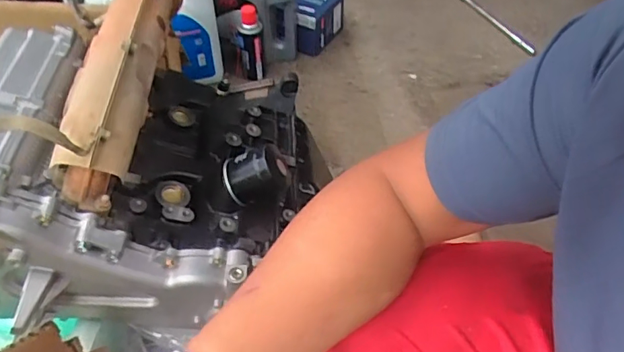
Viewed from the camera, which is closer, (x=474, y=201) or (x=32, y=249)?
(x=474, y=201)

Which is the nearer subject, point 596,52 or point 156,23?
point 596,52

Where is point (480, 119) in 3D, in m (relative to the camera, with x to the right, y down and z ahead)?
(0.108, -0.036, 0.308)

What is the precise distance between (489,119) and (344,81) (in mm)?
934

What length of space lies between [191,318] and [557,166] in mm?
527

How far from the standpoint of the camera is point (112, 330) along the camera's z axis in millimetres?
676

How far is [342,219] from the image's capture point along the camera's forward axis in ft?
1.180

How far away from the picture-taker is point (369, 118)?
1.114 metres

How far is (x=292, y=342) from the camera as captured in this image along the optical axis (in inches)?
12.60

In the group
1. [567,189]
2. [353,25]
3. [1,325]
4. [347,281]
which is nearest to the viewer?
[567,189]

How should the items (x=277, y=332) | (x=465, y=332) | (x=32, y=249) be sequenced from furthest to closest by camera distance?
1. (x=32, y=249)
2. (x=465, y=332)
3. (x=277, y=332)

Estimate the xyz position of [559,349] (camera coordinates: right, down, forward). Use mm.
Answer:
(172, 120, 342)

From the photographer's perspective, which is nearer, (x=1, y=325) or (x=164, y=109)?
(x=1, y=325)

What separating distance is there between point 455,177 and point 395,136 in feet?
2.521

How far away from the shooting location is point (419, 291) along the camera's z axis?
407mm

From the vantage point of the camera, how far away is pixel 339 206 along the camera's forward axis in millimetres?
368

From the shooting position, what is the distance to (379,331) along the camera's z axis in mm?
388

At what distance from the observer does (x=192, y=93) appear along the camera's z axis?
2.579 ft

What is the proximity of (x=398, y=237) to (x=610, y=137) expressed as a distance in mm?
166

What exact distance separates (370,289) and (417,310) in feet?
0.204

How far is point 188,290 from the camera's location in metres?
0.616

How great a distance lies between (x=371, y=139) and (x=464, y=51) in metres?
0.366

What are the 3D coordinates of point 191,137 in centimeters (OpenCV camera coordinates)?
(-18.3, -6.0, 75.2)
